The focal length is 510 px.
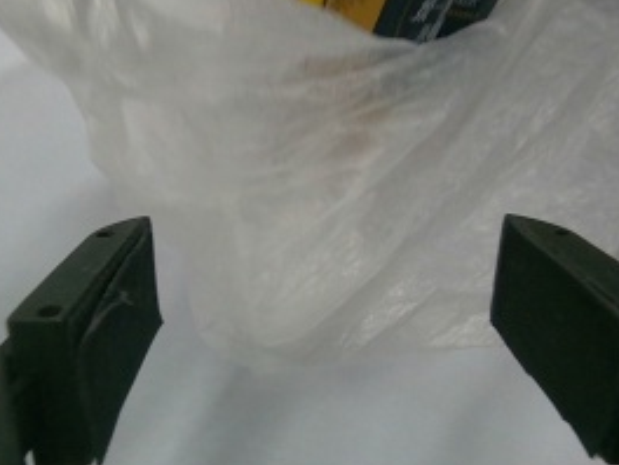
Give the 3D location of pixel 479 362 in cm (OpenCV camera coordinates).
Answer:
(6.2, 4.8, 19.2)

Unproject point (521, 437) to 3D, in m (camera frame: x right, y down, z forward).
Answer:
(0.071, 0.069, 0.178)

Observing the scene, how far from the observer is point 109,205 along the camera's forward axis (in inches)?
7.82

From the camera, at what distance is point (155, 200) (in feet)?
0.611

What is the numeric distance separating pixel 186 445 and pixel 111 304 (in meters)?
0.089

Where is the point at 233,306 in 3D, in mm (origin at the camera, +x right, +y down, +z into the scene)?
(-27, 26, 177)

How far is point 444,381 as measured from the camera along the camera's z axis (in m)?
0.184

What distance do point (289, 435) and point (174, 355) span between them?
0.146 ft

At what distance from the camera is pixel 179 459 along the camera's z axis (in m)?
0.147

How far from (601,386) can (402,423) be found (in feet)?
0.347

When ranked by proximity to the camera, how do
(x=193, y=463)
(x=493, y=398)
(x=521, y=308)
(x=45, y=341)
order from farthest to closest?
1. (x=493, y=398)
2. (x=193, y=463)
3. (x=521, y=308)
4. (x=45, y=341)

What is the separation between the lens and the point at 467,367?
19.0cm

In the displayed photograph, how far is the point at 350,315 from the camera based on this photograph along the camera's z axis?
0.616ft

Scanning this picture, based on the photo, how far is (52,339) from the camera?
0.064 m

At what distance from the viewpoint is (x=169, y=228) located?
7.34 inches

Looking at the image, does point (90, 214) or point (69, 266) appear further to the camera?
point (90, 214)

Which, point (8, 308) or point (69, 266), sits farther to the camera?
point (8, 308)

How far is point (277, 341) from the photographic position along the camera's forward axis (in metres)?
0.176

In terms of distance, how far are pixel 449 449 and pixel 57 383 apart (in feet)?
0.454

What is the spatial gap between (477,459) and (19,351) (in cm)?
15.0

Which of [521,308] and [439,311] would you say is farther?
[439,311]

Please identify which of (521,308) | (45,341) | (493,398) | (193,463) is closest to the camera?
(45,341)

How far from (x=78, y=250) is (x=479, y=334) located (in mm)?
157
